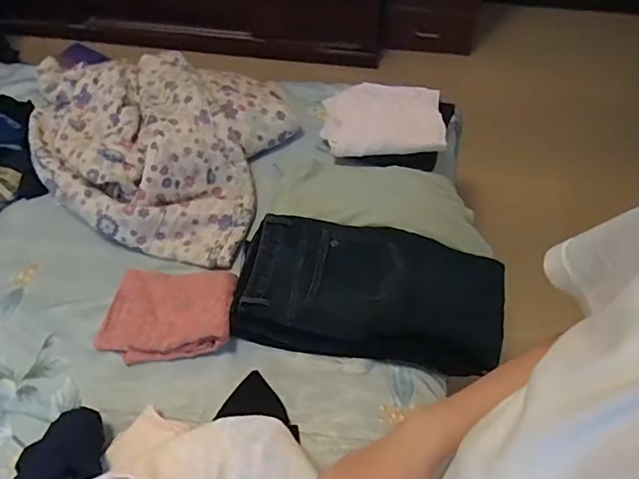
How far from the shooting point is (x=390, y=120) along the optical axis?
115.5 centimetres

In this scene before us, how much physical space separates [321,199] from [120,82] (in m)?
0.560

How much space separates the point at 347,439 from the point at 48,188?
2.840 feet

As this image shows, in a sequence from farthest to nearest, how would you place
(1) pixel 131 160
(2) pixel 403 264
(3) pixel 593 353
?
(1) pixel 131 160, (2) pixel 403 264, (3) pixel 593 353

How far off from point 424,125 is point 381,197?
193 millimetres

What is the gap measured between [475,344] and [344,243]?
0.310 m

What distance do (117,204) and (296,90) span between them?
58.1 cm

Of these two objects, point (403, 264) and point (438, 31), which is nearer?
point (403, 264)

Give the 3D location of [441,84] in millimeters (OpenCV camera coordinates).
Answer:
(580, -736, 2371)

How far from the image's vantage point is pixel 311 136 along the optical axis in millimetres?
1212

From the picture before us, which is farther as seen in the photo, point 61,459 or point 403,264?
point 403,264

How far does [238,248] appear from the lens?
3.483 feet

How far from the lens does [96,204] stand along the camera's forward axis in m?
1.068

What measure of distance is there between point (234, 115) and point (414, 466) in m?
0.921

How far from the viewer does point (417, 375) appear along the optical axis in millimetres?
918

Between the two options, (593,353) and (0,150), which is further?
(0,150)

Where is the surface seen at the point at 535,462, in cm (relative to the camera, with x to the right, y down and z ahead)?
(11.5, 11.9, 26.5)

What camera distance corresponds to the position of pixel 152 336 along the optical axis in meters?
0.952

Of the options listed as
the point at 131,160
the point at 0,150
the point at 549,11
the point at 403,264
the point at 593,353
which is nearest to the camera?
the point at 593,353

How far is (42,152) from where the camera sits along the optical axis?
3.746 ft

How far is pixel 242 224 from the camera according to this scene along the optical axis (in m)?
1.091

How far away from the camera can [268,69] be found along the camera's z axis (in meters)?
2.238

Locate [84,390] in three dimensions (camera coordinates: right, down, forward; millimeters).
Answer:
(-441, 285, 950)
